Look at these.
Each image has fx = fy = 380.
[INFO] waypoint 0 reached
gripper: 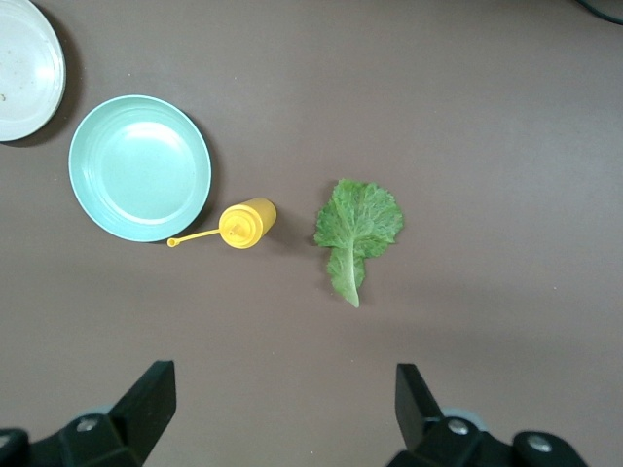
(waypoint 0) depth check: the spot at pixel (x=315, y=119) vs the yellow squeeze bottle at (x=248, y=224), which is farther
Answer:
The spot at pixel (x=315, y=119)
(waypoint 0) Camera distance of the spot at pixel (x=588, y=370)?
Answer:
About 55.8 centimetres
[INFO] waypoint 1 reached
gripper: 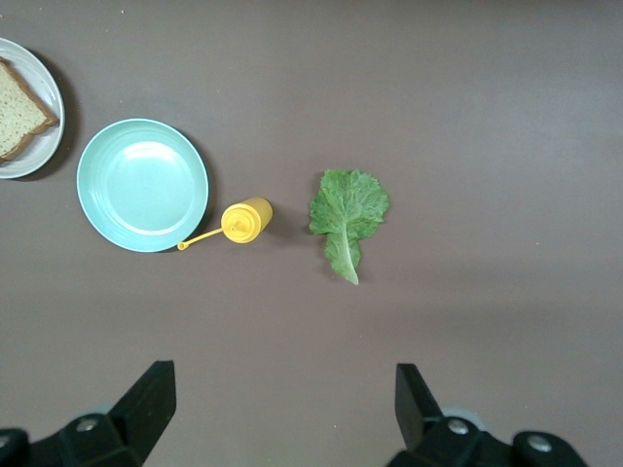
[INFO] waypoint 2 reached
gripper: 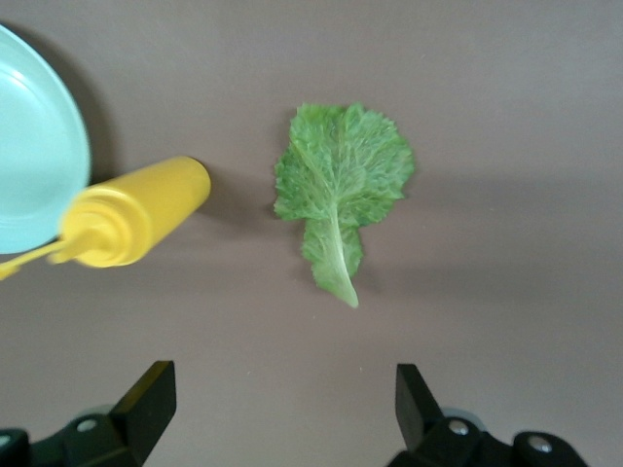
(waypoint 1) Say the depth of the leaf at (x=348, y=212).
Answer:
About 56.3 centimetres
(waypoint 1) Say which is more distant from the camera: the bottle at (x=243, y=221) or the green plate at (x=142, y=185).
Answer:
The green plate
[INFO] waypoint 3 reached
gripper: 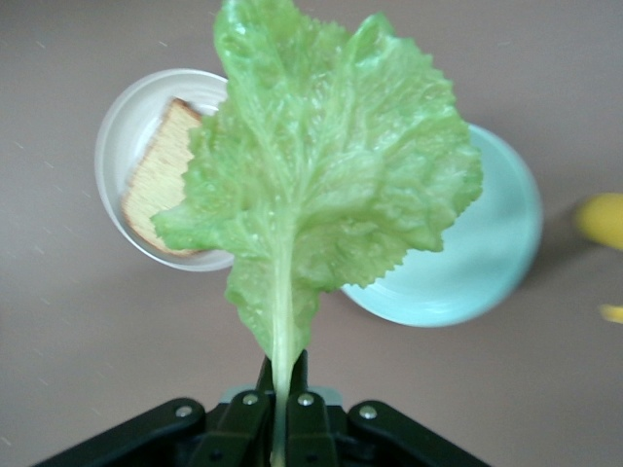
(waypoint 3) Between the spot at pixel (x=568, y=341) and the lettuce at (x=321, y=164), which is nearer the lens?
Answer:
The lettuce at (x=321, y=164)
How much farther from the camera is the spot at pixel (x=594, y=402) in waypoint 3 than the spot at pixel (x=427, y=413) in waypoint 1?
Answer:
27.5 centimetres
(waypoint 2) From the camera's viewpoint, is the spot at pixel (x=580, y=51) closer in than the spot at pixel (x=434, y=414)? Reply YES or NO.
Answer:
NO
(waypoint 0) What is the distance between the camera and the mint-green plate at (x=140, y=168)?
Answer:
About 53.2 centimetres
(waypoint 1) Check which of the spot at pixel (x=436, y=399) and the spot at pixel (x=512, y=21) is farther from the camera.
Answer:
The spot at pixel (x=436, y=399)
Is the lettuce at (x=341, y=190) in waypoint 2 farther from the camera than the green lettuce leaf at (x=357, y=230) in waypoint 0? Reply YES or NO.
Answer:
NO
